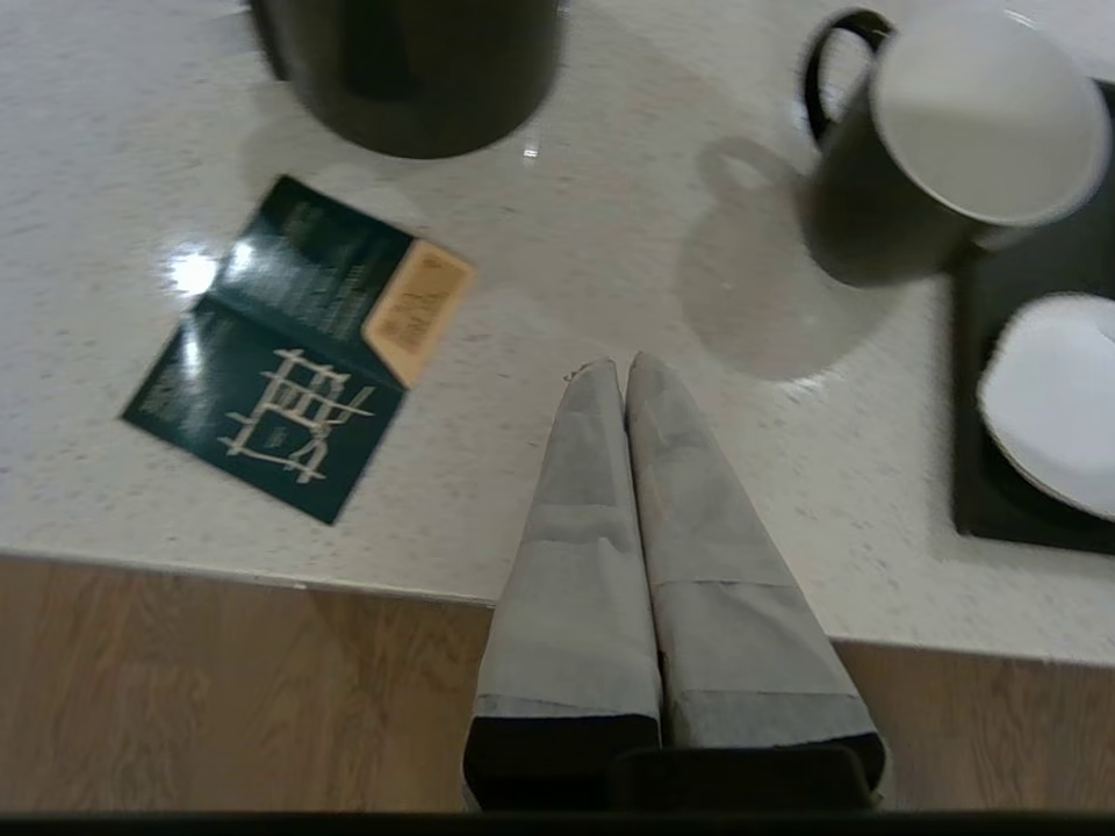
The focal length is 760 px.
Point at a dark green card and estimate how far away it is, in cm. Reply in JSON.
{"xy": [290, 364], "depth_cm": 32.3}
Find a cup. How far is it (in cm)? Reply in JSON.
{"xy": [966, 143], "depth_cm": 29.3}
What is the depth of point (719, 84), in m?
0.380
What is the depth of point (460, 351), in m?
0.334
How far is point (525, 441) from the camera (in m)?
0.329
